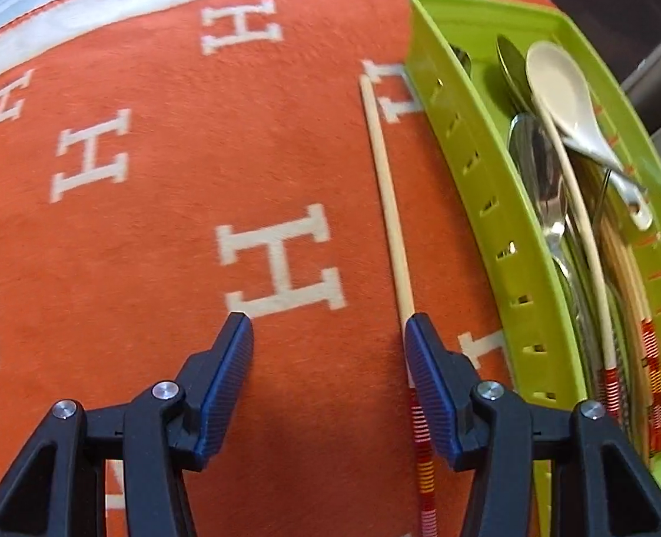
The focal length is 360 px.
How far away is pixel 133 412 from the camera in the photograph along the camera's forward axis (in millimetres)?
71

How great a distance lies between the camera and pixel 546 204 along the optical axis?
142 mm

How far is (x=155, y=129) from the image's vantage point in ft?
0.502

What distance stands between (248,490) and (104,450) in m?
0.073

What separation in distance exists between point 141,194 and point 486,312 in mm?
162

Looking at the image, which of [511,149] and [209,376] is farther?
[511,149]

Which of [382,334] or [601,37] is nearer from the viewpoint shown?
[382,334]

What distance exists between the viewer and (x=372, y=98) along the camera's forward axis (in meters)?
0.165

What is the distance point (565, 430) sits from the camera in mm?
70

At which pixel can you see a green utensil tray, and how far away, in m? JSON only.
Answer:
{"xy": [493, 229], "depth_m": 0.136}

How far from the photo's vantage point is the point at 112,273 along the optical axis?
0.445ft

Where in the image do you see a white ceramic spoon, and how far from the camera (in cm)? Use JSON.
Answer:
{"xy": [567, 100], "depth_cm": 16.3}

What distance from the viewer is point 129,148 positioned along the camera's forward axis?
0.149 metres

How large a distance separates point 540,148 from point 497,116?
0.045 meters

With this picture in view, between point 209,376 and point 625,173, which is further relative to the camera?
point 625,173

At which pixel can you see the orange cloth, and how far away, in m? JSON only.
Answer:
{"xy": [105, 235], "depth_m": 0.139}

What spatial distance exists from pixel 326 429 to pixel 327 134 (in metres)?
0.128

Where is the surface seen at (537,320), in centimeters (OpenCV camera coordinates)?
(7.6, 2.1, 11.8)

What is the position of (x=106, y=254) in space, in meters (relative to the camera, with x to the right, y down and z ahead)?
(-0.098, -0.003, 0.137)

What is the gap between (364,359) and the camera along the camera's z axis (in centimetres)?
13.9
